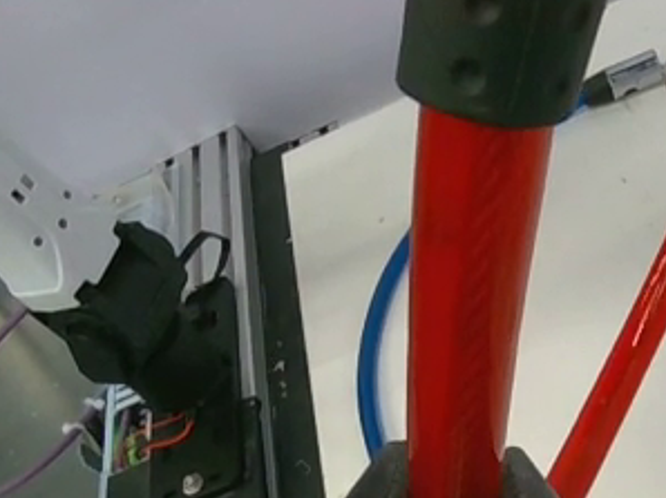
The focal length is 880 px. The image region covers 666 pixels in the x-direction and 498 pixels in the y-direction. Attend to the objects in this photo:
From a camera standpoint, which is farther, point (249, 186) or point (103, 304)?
point (249, 186)

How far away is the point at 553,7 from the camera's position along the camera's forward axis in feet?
0.265

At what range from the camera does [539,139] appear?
8.8cm

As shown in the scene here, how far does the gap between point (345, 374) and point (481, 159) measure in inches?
20.86

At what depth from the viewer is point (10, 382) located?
77.5 centimetres

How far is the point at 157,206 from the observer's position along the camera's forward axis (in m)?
0.852

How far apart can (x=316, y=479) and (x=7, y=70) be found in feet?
1.570

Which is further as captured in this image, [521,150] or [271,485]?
[271,485]

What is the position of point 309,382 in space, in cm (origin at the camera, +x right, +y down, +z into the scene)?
(-1.6, 9.6, 62.5)

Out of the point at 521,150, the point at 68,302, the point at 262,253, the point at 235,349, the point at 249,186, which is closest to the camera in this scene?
the point at 521,150

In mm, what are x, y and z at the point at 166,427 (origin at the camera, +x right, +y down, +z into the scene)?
(-118, 129, 639)

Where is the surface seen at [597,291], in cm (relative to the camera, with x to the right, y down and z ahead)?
(17.1, 2.7, 55.3)

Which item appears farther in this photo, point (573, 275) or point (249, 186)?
point (249, 186)

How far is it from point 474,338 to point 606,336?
1.486 feet

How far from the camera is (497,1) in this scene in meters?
0.081

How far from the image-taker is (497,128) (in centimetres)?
8.7

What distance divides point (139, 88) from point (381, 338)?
37.5 centimetres

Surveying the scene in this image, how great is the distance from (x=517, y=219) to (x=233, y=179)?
0.743 metres

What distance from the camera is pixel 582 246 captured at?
22.98 inches

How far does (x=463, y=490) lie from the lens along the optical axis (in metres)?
0.114

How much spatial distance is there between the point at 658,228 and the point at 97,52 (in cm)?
51.4

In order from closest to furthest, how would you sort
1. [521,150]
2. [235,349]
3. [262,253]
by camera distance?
[521,150]
[235,349]
[262,253]

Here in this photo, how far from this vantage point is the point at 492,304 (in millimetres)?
100
